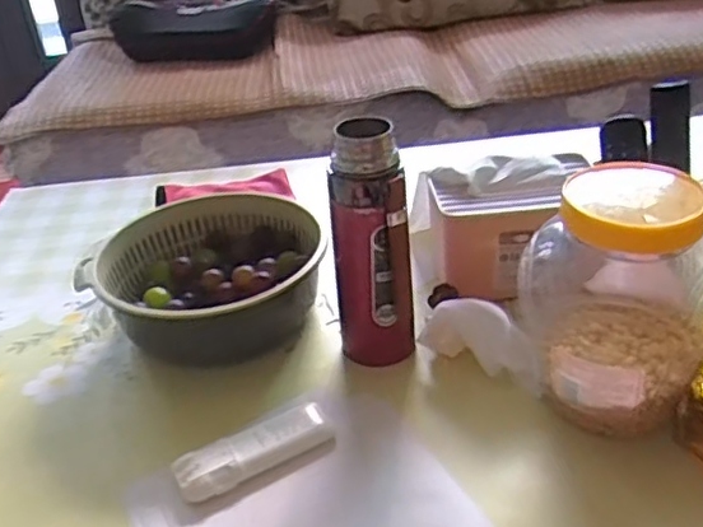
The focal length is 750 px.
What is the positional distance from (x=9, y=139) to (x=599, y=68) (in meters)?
1.192

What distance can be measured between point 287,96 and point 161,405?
35.52 inches

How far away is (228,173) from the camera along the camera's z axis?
106.4 cm

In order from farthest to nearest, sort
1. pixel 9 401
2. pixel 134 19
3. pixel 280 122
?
pixel 134 19, pixel 280 122, pixel 9 401

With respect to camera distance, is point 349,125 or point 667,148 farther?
point 667,148

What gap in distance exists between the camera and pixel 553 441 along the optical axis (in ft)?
1.913

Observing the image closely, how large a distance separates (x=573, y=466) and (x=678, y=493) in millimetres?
73

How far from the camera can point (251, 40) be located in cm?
166.0

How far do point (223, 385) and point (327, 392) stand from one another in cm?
10.7

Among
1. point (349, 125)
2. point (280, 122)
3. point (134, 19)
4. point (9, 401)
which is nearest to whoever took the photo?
point (349, 125)

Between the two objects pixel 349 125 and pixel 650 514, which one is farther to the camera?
pixel 349 125

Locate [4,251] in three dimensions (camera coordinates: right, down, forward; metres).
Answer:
(-0.415, -0.014, 0.897)

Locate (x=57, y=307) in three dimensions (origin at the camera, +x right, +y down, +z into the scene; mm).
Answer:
(-314, 47, 801)

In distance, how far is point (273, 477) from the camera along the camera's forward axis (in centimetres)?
56.2

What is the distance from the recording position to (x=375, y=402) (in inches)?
25.18

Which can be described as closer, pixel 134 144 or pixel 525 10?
pixel 134 144

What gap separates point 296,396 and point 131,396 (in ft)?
0.503

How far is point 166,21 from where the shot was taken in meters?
1.707

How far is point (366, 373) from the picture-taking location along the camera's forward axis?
2.213 ft

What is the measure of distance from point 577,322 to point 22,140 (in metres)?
1.238

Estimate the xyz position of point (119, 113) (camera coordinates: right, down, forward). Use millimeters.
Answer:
(-461, -297, 1485)

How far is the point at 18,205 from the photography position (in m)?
1.009

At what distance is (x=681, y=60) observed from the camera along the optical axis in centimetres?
150.8
